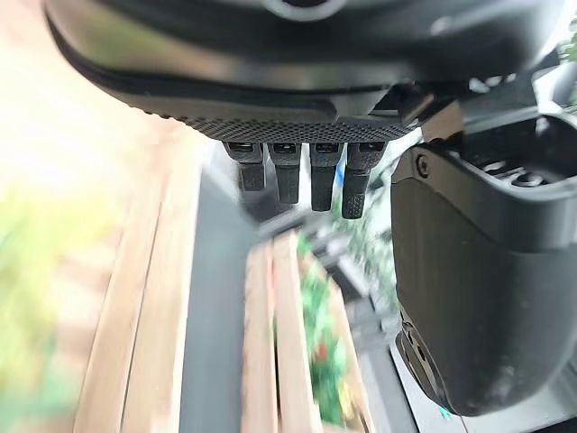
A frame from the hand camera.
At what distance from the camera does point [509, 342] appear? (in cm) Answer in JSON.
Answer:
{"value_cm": 6.9}
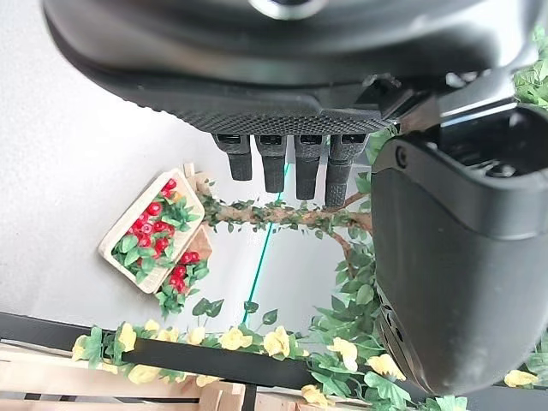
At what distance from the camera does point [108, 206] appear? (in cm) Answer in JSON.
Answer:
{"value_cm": 95.4}
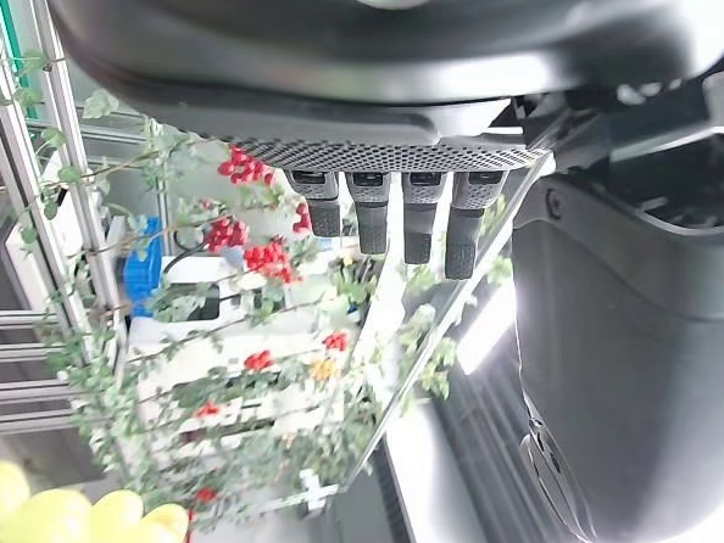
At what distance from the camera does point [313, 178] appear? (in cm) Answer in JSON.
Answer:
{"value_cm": 13.9}
